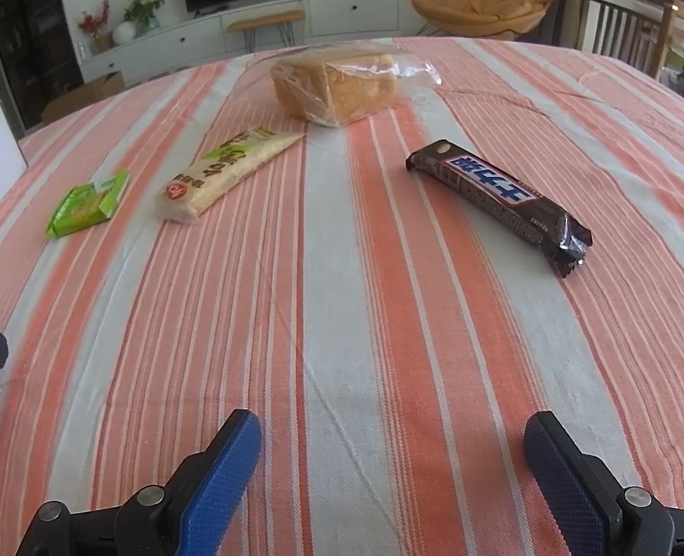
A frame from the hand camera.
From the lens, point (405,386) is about 12.4 centimetres away.
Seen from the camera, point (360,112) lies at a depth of 25.4 centimetres.
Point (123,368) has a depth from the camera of 14.2 centimetres.
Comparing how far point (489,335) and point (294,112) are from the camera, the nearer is point (489,335).
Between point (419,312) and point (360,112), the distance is 16.9 centimetres.
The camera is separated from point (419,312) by 14.5 centimetres.
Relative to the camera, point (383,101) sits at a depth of 26.6 centimetres.
